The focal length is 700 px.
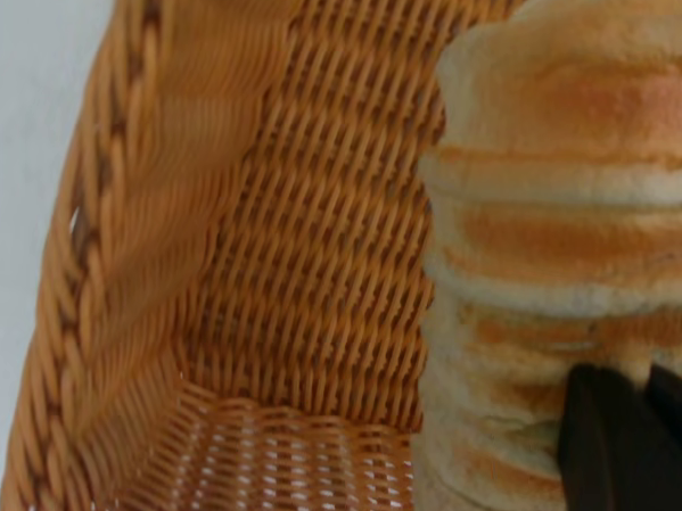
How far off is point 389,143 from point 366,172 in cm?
1.3

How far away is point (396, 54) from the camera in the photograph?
0.785ft

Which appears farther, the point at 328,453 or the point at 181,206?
the point at 328,453

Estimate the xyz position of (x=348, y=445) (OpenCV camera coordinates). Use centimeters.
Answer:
(0.3, 7.3, 26.6)

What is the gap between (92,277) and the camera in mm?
177

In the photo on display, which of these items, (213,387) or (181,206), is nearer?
(181,206)

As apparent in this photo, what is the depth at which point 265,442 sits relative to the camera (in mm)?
258

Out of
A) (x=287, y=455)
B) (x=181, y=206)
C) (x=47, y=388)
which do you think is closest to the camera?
(x=47, y=388)

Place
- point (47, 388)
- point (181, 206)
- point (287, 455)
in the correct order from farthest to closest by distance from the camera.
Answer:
point (287, 455)
point (181, 206)
point (47, 388)

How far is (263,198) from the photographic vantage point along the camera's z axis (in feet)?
0.81

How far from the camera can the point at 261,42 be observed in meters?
0.22

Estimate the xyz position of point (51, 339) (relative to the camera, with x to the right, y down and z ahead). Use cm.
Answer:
(-7.3, 2.1, 17.8)

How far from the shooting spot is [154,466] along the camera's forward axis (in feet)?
0.78

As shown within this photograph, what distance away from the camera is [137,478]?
0.758 ft

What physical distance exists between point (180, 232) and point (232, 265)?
3.1 centimetres

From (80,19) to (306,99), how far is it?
0.266ft

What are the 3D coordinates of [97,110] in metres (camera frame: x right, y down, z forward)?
(-0.058, -0.034, 0.168)

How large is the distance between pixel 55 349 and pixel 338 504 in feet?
0.39

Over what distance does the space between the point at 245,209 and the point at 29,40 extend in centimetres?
9.2

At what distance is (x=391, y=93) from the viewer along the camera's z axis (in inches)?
9.55

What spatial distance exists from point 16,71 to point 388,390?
17.8 cm

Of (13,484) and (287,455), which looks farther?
(287,455)

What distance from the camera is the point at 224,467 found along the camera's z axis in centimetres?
24.7
